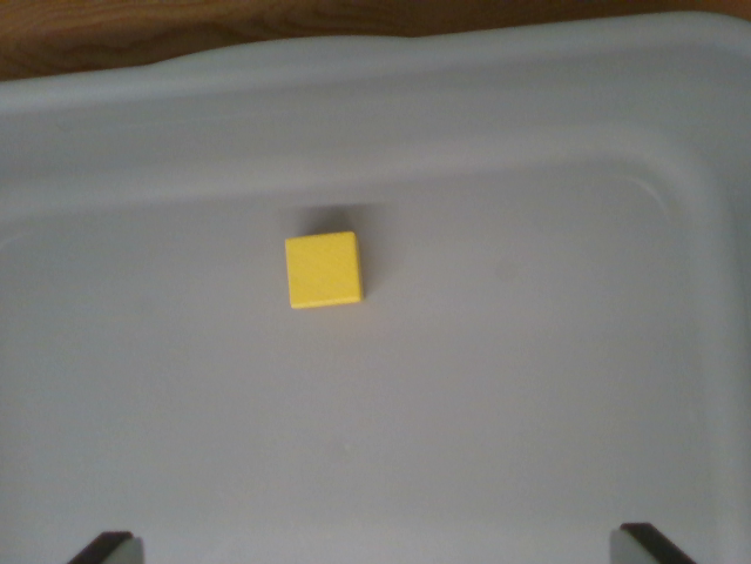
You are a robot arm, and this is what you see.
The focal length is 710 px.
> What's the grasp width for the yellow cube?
Something like 1.7 inches.
